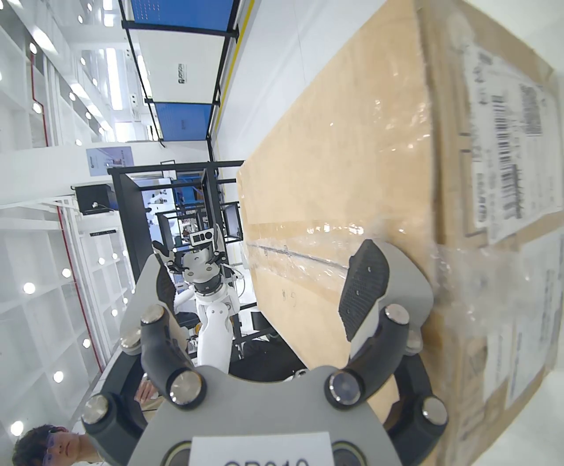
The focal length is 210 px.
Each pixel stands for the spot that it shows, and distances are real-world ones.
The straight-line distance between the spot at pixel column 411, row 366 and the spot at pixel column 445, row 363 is 26mm.
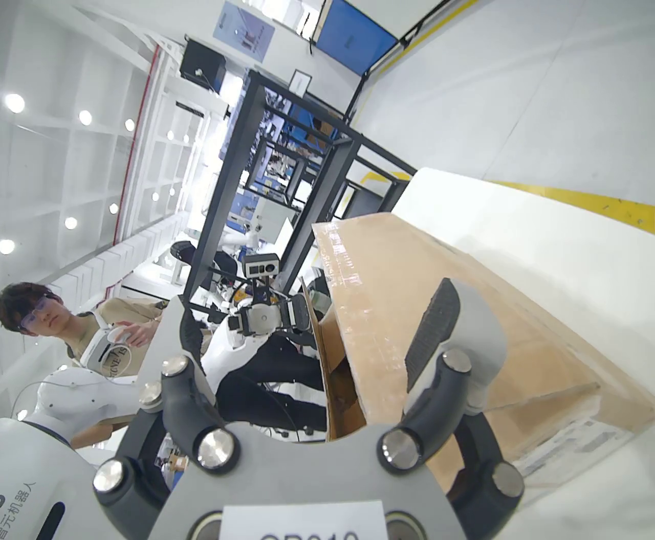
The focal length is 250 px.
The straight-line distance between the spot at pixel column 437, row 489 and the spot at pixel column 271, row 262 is 409mm.
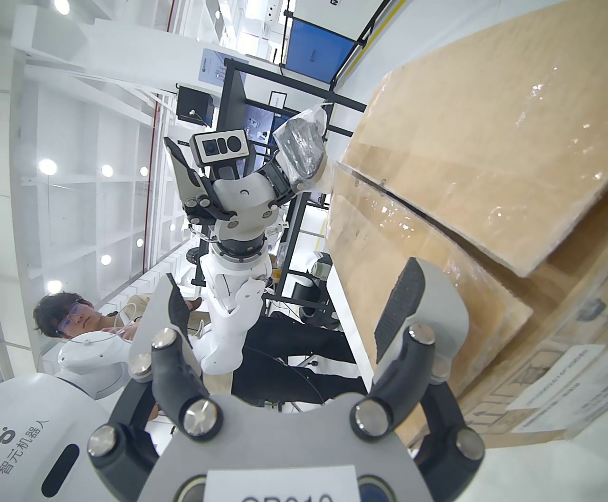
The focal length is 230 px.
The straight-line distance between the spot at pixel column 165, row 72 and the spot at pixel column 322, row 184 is 3706mm.
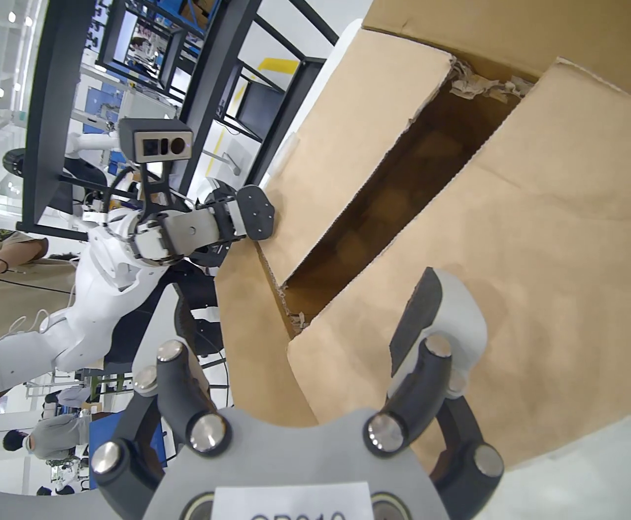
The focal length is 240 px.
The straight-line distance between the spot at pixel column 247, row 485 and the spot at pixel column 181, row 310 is 67mm.
